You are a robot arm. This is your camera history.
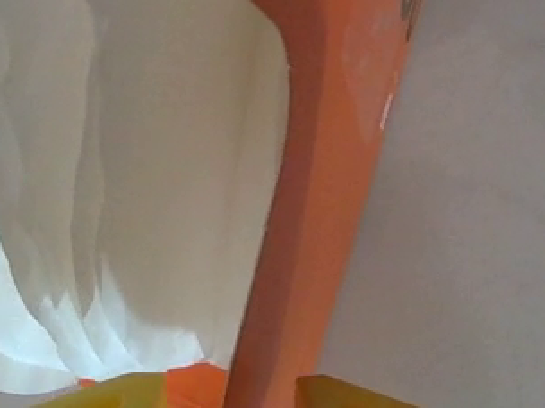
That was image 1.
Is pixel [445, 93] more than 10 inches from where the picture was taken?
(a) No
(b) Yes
(a) No
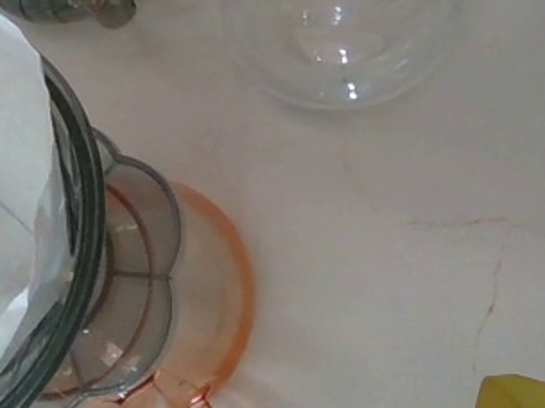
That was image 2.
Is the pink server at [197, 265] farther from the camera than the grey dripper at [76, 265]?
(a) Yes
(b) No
(a) Yes
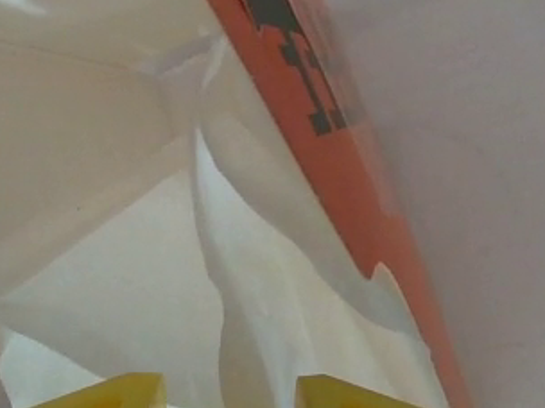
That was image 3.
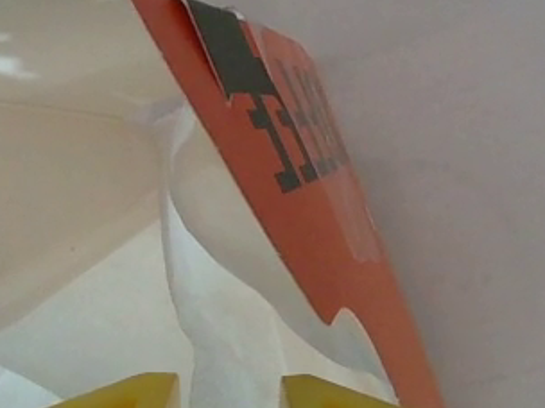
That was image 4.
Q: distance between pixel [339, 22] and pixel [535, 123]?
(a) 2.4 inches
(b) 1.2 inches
(a) 2.4 inches
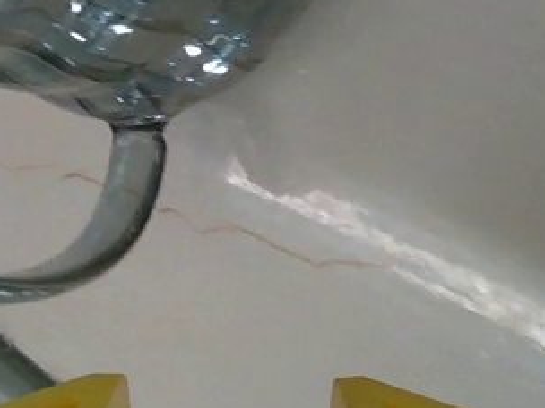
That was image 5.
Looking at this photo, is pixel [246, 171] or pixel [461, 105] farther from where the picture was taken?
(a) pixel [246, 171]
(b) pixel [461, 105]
(a) pixel [246, 171]
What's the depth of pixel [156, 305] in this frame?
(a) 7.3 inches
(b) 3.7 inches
(a) 7.3 inches
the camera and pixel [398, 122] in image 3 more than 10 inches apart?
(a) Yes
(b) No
(b) No
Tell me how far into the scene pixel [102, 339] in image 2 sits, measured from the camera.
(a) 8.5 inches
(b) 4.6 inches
(a) 8.5 inches
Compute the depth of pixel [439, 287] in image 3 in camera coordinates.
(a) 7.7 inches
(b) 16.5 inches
(a) 7.7 inches
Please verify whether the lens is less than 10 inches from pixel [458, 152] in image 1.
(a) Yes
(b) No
(a) Yes
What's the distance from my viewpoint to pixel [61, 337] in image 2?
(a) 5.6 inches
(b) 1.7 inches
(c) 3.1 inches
(a) 5.6 inches
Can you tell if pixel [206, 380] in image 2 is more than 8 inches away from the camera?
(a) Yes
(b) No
(a) Yes
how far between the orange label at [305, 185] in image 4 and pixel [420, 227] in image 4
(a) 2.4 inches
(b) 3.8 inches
(b) 3.8 inches
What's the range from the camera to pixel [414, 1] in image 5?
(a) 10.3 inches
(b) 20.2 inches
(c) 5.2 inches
(c) 5.2 inches
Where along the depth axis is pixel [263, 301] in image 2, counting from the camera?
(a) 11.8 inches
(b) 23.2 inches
(a) 11.8 inches
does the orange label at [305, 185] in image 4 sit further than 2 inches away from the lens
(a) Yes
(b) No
(a) Yes
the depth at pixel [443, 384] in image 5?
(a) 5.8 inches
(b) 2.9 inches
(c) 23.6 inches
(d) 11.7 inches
(a) 5.8 inches
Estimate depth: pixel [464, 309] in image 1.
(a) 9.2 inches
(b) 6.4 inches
(b) 6.4 inches
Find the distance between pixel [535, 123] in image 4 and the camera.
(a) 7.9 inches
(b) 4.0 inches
(a) 7.9 inches
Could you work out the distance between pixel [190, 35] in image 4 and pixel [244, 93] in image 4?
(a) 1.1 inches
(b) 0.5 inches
(b) 0.5 inches
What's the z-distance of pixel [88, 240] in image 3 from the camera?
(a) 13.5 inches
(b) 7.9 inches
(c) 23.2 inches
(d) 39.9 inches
(b) 7.9 inches
